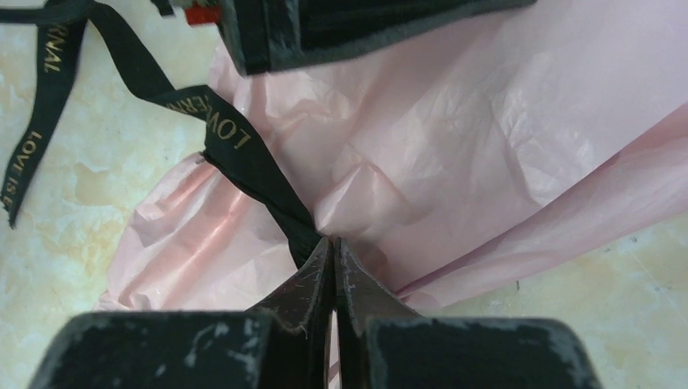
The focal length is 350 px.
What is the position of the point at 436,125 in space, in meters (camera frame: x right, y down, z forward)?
(0.037, -0.029, 0.143)

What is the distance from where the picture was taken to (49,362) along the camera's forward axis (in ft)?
0.101

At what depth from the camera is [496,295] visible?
0.584 ft

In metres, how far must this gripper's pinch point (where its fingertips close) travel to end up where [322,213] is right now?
0.027

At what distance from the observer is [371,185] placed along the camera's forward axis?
16.4 centimetres

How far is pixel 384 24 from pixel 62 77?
0.933ft

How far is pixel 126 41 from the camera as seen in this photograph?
0.239 meters

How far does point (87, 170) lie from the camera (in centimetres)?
24.5

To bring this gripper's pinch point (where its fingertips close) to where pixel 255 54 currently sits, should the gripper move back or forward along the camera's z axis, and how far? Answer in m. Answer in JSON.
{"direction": "back", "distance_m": 0.095}

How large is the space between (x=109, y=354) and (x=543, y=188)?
0.139m

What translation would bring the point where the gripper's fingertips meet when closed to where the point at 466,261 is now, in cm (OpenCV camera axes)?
(6.3, 1.1, 2.1)

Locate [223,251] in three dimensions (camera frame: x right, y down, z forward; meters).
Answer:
(-0.067, 0.030, 0.194)

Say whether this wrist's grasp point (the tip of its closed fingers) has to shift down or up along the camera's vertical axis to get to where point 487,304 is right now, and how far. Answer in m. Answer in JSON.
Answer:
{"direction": "down", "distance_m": 0.035}

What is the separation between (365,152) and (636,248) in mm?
136

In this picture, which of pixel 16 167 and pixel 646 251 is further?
pixel 16 167

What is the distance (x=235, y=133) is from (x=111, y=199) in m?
0.135

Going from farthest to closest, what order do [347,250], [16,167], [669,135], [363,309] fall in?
[16,167] → [669,135] → [347,250] → [363,309]

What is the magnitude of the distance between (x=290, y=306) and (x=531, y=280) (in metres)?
0.144

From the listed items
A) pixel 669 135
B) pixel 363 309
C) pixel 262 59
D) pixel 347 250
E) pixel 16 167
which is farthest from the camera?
pixel 16 167

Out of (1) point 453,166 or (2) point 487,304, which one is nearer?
(1) point 453,166

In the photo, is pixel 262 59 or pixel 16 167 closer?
pixel 262 59

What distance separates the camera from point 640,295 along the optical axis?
0.163 metres

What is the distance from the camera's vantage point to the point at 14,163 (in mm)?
255

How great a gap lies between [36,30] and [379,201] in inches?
11.57

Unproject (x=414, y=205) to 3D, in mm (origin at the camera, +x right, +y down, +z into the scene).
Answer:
(31, 4, 155)

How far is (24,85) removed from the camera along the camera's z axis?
26.2 cm

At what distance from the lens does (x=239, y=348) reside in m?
0.031
